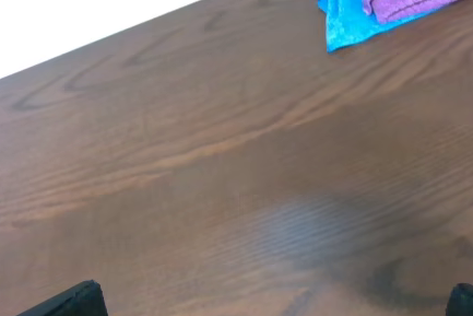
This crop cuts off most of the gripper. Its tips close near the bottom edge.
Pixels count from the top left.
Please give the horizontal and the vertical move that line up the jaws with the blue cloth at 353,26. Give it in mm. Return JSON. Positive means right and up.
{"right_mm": 102, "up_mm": 62}
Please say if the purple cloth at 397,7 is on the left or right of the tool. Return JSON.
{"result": "right"}
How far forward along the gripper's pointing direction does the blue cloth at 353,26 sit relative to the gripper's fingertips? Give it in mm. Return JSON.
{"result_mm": 419}
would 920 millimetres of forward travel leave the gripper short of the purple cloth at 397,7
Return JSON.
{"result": false}
